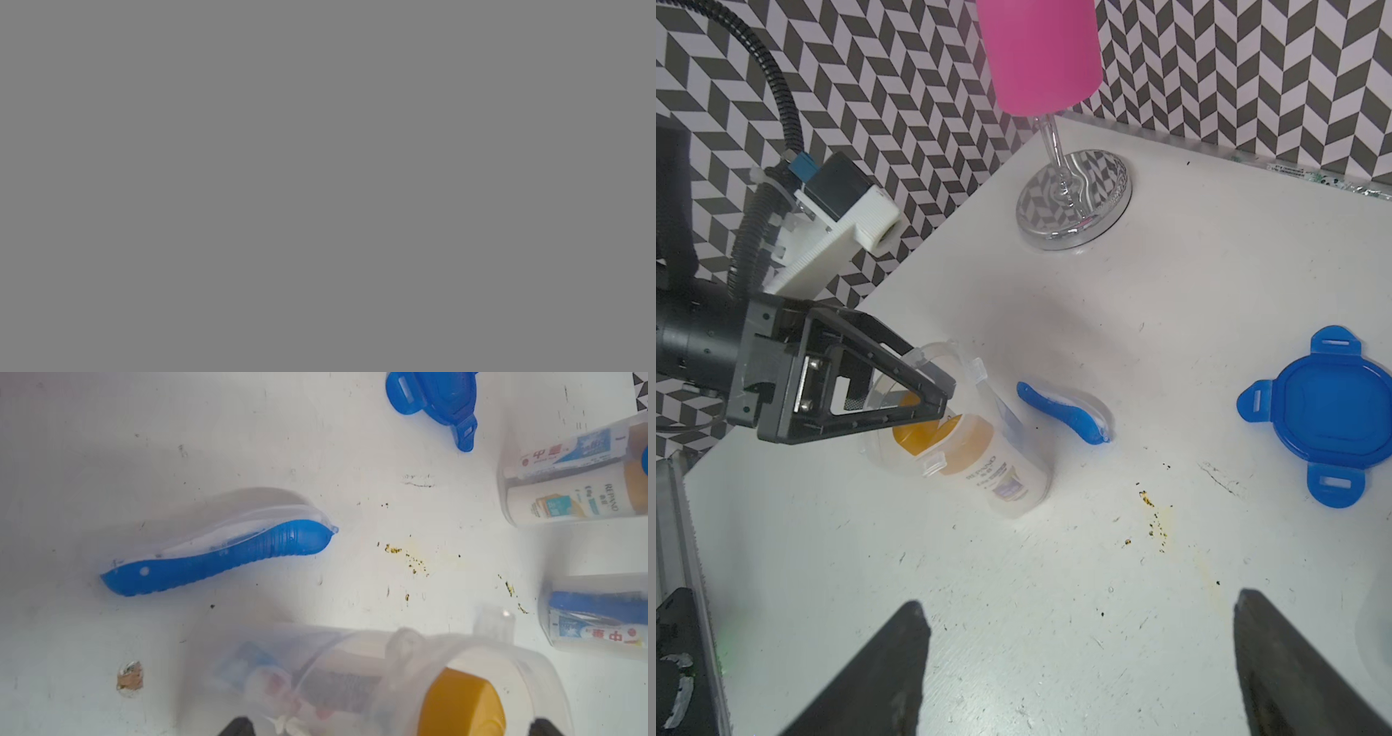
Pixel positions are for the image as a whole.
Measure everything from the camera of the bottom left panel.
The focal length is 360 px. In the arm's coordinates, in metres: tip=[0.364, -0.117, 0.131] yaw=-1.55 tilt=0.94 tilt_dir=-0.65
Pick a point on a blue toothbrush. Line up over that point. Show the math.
Blue toothbrush: at (216, 554)
Going straight down, the gripper lands at: (226, 670)
Offset right in the image: about -0.012 m
Offset up in the image: about 0.051 m
Image right, in the arm's axes = (cos(yaw), sin(yaw)) = (cos(-1.55), sin(-1.55)) = (0.021, -1.000)
Image up, in the arm's axes = (-sin(yaw), cos(yaw)) = (1.000, 0.021)
Move = offset right * image right + offset up * image up = -0.012 * (0.021, -1.000) + 0.051 * (1.000, 0.021) = (0.051, 0.013) m
Goal = tip + move = (0.364, -0.117) + (0.051, 0.013) = (0.415, -0.104) m
Length of the move = sqrt(0.051^2 + 0.013^2) = 0.053 m
Lined up before moving (within 0.02 m)? 0.053 >= 0.02, so no
